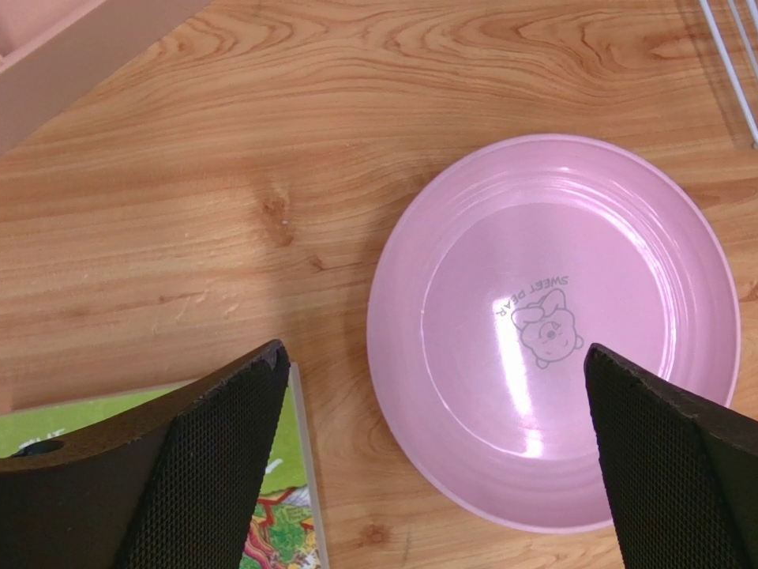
> Which way is the green book located at (284, 544), left or right of the gripper jaws?
left
> Quick one: fingertip distance to the pink plate located at (551, 255)? In centimetres, please. Number only.
14.8
> Where along the depth axis is the green book located at (284, 544), counting from the camera? In centimetres, please. Number only.
22.7
